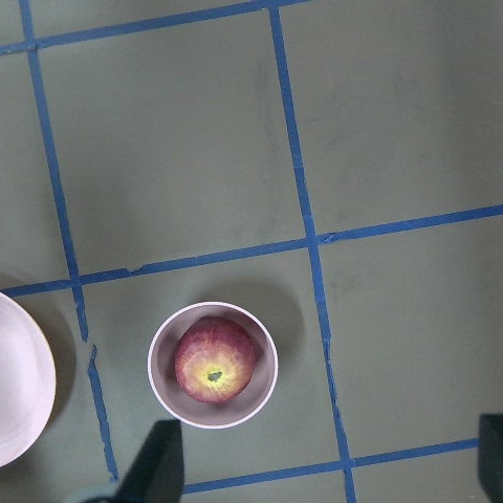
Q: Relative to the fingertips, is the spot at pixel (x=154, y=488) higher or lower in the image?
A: Lower.
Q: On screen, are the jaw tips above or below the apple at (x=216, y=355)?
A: Below.
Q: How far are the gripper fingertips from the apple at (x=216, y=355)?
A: Around 29.4 cm.
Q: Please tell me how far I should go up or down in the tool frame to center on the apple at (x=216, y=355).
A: Down 6.4 cm.
